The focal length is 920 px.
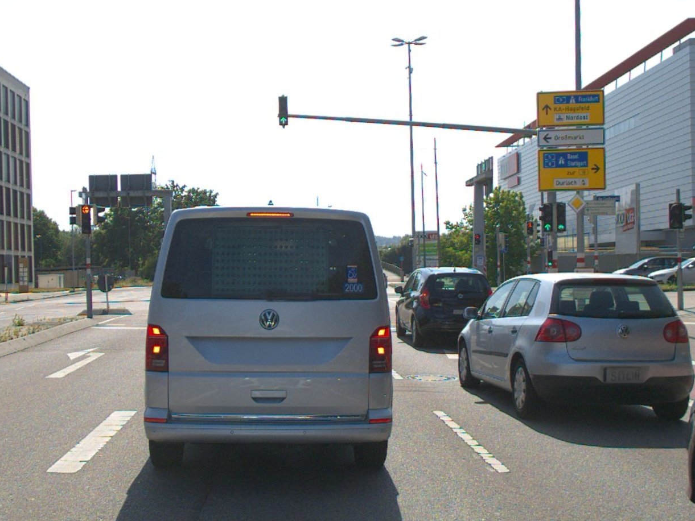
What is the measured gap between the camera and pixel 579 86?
96.1 ft

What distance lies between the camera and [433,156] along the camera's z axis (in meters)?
75.5

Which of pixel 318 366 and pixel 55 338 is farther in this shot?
pixel 55 338

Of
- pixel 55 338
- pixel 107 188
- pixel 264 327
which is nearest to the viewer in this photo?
pixel 264 327

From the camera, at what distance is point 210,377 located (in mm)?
6371

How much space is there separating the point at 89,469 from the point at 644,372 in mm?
5366

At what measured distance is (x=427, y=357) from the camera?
16177mm

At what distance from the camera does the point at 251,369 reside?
6386mm

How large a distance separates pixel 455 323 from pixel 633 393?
28.8 feet

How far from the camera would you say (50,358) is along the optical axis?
1560 centimetres

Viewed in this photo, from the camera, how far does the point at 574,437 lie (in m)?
8.62

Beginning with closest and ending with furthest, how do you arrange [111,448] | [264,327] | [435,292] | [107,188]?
[264,327]
[111,448]
[435,292]
[107,188]

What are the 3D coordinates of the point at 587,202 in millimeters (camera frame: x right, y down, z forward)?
(7077, -1638, 27581)

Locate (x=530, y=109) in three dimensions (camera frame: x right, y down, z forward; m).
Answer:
(5.44, -4.28, 27.69)

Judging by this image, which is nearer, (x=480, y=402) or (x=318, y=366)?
(x=318, y=366)

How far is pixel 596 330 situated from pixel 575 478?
8.25ft

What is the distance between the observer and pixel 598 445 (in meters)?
8.25

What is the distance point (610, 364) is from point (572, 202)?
19202mm

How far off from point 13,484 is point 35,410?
3.43 m

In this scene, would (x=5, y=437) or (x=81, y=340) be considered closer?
(x=5, y=437)

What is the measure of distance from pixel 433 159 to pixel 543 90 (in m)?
47.6

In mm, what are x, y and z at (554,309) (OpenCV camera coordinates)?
(2091, 477, 9424)

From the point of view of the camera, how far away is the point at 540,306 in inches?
377
